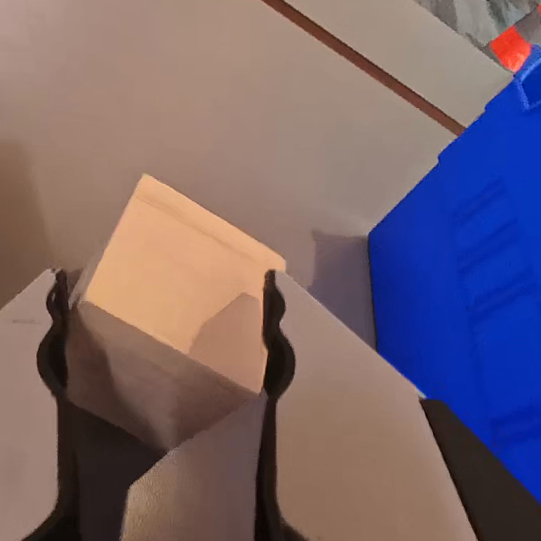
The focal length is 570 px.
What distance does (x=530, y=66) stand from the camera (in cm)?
24.7

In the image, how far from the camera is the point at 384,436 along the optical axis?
3.44 inches

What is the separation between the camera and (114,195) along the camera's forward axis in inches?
8.63

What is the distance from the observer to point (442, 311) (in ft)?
0.762

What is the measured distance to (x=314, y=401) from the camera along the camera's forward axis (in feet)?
0.302
